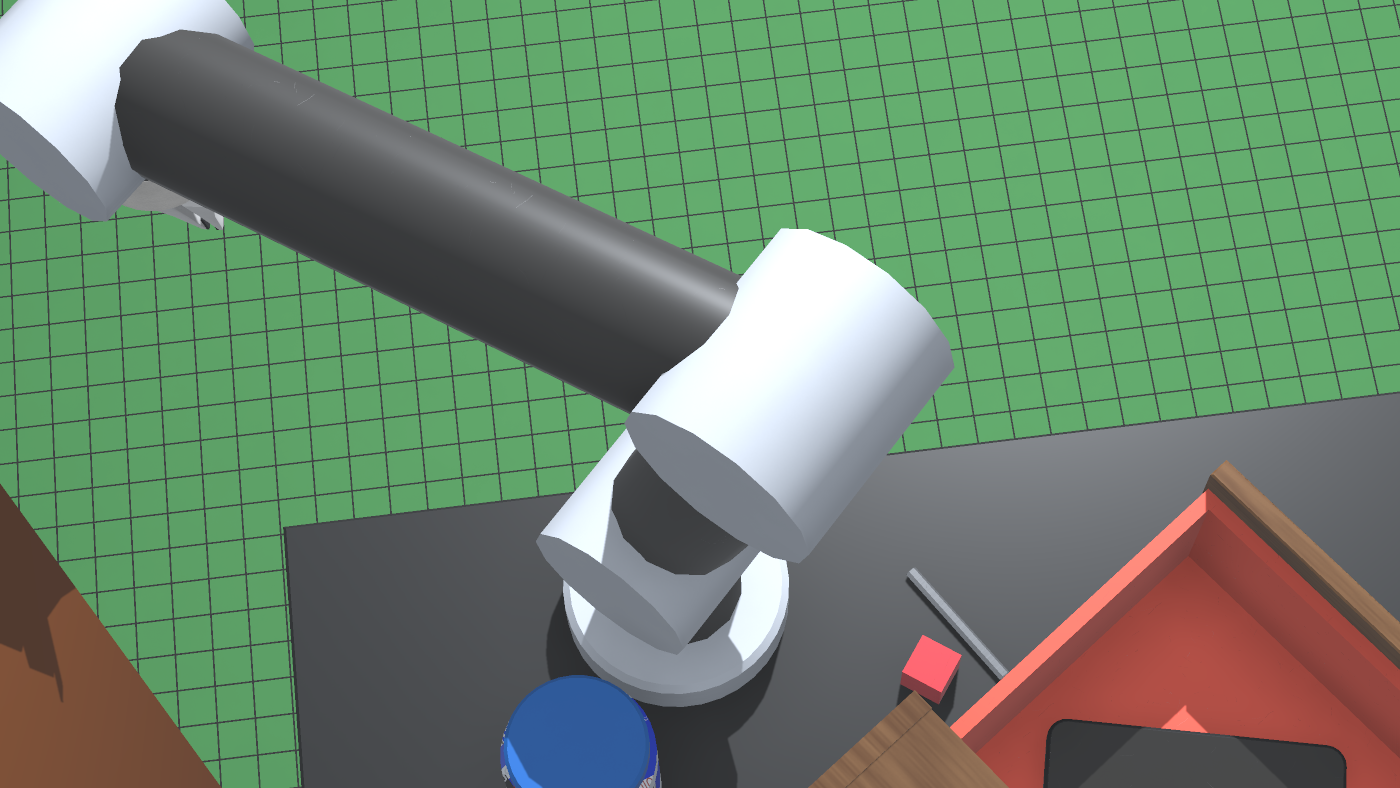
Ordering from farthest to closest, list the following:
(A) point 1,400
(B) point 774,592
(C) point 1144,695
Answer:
(A) point 1,400, (B) point 774,592, (C) point 1144,695

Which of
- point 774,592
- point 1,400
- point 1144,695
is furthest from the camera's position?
point 1,400

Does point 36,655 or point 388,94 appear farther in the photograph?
point 388,94

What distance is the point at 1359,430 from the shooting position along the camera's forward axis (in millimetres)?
1666

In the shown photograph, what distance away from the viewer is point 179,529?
2512 millimetres

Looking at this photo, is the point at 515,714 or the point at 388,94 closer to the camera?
the point at 515,714

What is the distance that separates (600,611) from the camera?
5.021 feet

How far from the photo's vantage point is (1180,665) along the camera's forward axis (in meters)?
1.49

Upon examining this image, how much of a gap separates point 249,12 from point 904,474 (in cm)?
125.4

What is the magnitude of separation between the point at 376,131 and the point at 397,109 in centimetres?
142.3

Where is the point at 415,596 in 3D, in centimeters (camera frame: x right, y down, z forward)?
(-16.5, 11.8, 163.9)

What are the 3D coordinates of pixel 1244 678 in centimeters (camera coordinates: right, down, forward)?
(28.7, 15.0, 148.3)

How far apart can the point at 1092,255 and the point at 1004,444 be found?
95.8 centimetres

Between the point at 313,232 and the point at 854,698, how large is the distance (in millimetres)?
504

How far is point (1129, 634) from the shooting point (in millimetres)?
1494

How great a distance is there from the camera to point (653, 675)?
1.58 m

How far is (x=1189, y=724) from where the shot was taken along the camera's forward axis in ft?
4.84

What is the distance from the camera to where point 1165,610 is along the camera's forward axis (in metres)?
1.50

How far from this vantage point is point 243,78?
50.22 inches

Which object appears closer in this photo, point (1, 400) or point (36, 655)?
point (36, 655)

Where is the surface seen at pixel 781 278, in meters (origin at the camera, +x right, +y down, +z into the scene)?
(0.034, -0.049, 1.190)

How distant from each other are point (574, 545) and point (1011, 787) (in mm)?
260

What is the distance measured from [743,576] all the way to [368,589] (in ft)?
0.73
